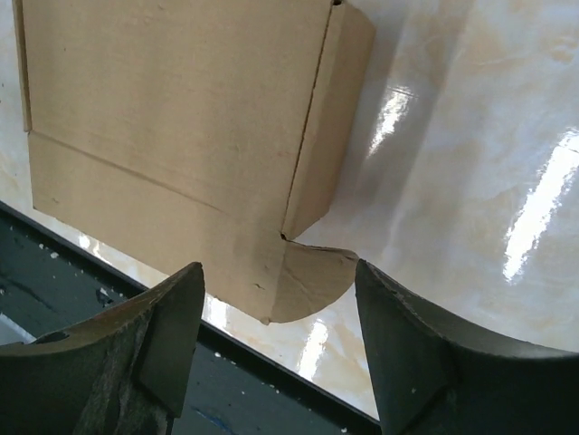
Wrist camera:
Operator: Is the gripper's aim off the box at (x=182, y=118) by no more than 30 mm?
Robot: no
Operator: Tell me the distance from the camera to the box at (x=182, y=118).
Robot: 158 mm
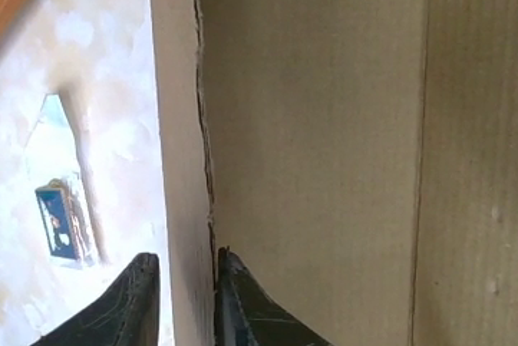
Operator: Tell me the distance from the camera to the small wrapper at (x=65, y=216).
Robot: 296 mm
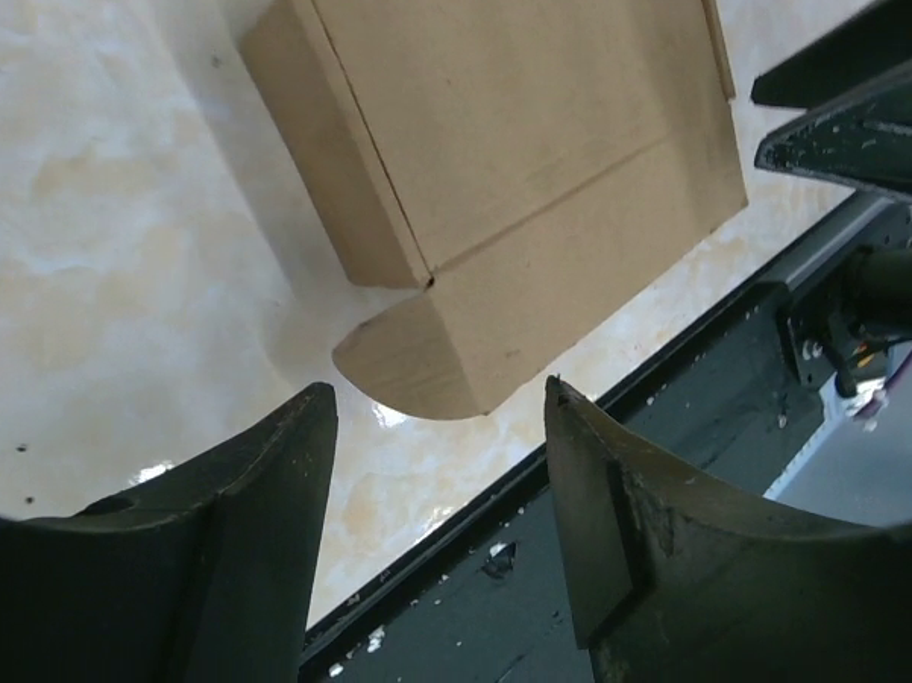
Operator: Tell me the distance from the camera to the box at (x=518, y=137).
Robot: 197 mm
